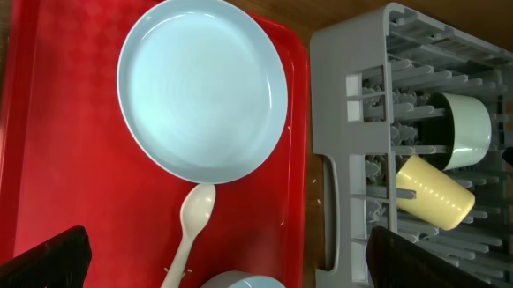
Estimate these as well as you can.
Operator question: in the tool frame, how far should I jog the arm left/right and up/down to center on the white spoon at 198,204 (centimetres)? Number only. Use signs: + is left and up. [3.1, -10.7]
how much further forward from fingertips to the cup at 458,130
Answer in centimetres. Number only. 26.5
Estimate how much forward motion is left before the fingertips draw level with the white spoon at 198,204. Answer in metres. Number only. 0.152
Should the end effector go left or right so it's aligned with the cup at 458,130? right
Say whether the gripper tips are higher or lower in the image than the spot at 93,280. higher
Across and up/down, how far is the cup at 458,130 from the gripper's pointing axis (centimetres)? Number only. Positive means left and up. [-29.6, -7.9]
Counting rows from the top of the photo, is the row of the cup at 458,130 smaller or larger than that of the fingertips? smaller
